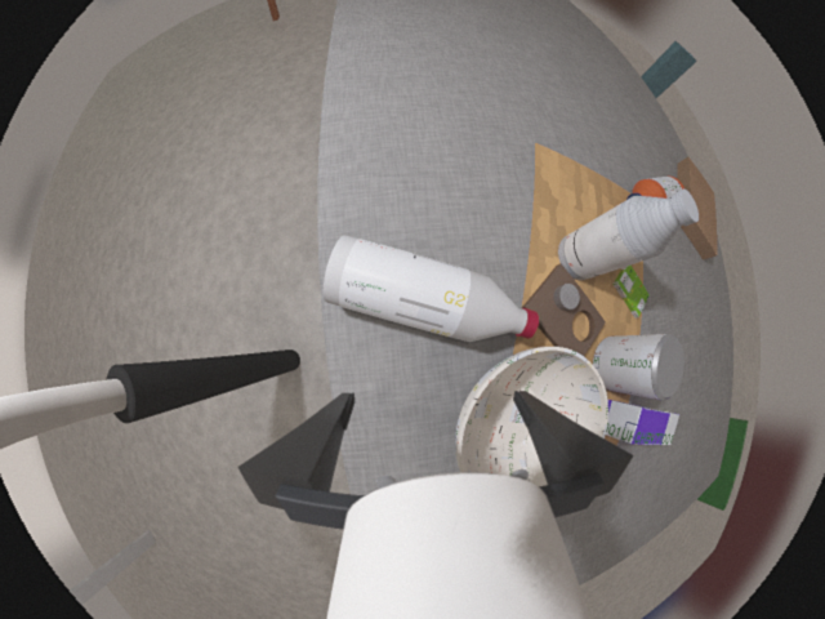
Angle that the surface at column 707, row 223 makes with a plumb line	89°
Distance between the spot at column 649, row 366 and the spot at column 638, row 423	3 inches
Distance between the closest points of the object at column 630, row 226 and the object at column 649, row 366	3 inches
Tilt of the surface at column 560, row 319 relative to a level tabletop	0°
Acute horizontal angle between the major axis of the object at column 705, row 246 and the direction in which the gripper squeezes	57°
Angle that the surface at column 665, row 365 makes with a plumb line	90°
